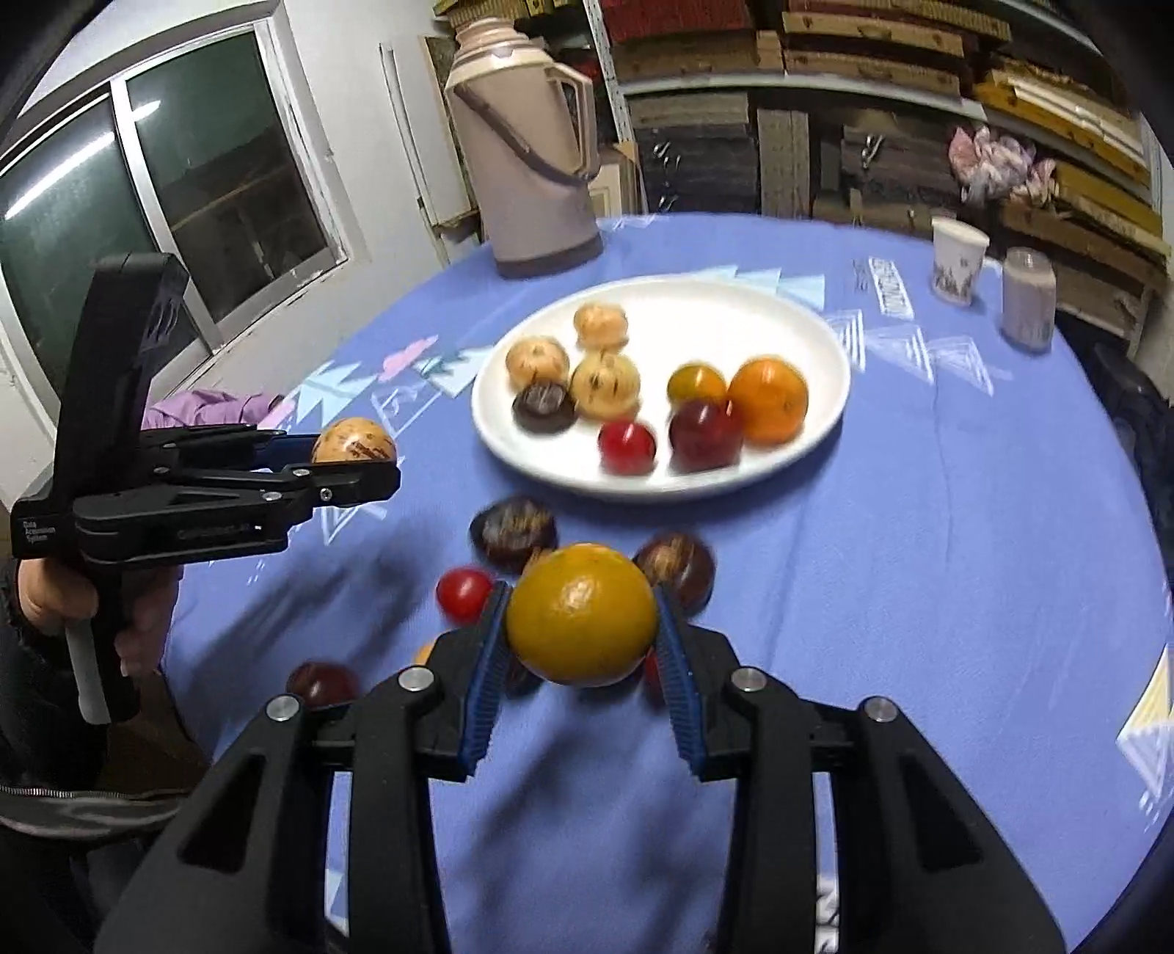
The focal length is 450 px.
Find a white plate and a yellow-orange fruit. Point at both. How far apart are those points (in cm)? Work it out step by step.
White plate: at (808, 331), depth ≈ 28.9 cm
Yellow-orange fruit: at (582, 613), depth ≈ 10.1 cm
Offset across the image ≈ 22.0 cm
Depth offset = 28.9 - 10.1 = 18.8 cm
Straight-line distance = √(offset across the image² + depth offset²) = √(22.0² + 18.8²) = 28.9 cm
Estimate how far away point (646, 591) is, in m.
0.111
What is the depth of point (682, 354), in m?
0.333
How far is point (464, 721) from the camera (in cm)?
6.9
